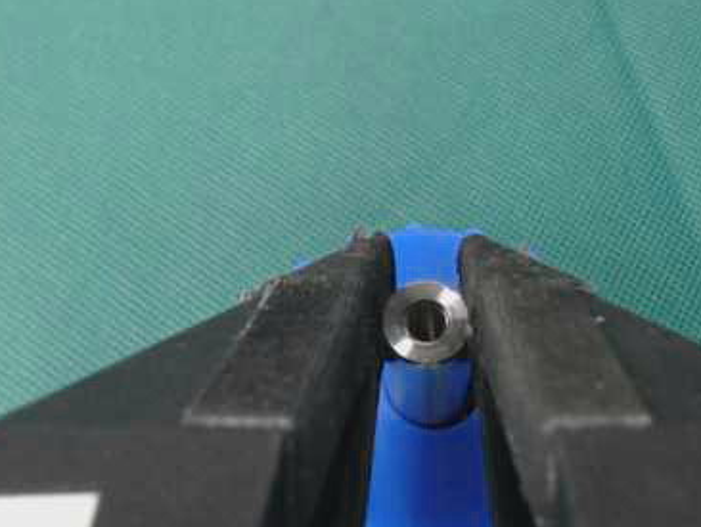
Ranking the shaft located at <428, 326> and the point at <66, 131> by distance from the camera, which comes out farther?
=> point at <66, 131>
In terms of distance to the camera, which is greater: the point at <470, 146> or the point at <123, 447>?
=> point at <470, 146>
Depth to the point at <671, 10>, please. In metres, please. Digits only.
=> 0.26
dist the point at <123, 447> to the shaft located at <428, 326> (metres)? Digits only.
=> 0.06
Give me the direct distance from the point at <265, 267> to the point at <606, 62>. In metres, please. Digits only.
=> 0.08
